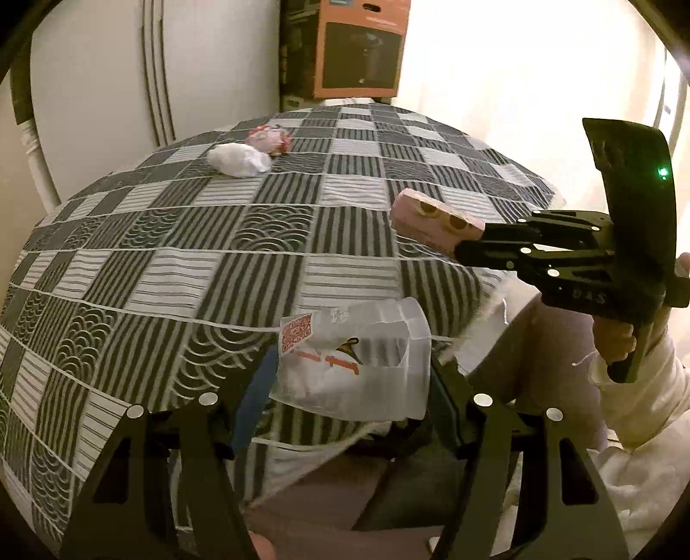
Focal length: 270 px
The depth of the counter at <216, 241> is 22.3 centimetres.
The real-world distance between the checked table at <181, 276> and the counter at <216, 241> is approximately 4.8 centimetres.
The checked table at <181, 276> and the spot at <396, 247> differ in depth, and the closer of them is the checked table at <181, 276>.
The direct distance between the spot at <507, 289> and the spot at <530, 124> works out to 81.7 centimetres.
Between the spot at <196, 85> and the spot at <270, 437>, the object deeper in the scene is the spot at <196, 85>.
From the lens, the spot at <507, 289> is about 21.9 centimetres away.
